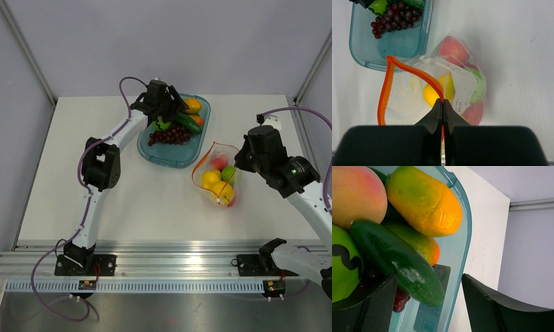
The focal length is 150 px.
- the tray at <453, 254> offset from gripper (L/R) (millimeters): right 36
- end effector to the tray at <453, 254> axial (millimeters): 88
- lateral correction for the cucumber at <397, 261>: left
